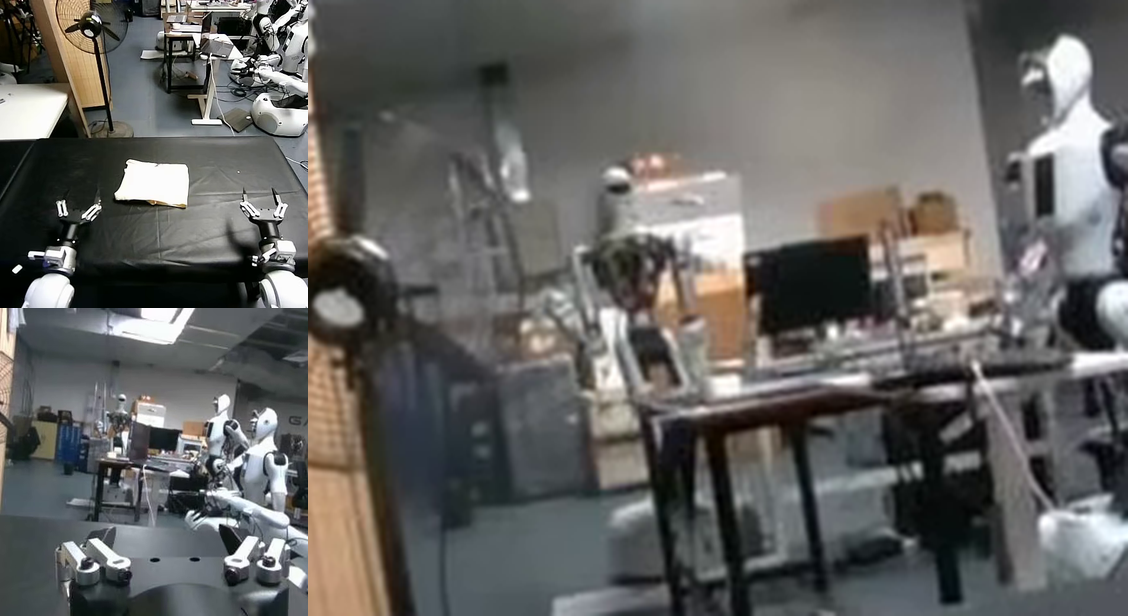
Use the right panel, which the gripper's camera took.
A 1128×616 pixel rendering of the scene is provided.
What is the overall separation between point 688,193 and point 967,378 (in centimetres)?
569.1

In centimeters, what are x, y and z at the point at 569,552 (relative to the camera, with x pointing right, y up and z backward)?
(-67.9, -110.1, -468.9)

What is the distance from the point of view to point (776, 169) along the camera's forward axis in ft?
24.51

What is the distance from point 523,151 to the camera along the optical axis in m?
7.32

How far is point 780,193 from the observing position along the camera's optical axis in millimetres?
7468

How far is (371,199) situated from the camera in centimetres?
164.5

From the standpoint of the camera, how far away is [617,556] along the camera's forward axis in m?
4.10

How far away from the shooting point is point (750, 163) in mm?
7454

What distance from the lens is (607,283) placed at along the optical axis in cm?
430.0

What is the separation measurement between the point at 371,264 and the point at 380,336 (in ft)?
0.32

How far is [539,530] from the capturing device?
5.30 metres

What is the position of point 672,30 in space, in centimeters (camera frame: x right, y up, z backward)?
(-34.0, 186.4, -739.7)

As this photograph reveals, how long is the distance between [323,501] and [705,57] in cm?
607.8

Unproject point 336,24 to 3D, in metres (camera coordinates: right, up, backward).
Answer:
(-2.442, 1.801, -6.640)

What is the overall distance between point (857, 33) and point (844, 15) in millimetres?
156

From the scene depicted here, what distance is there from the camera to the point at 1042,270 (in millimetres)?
3140
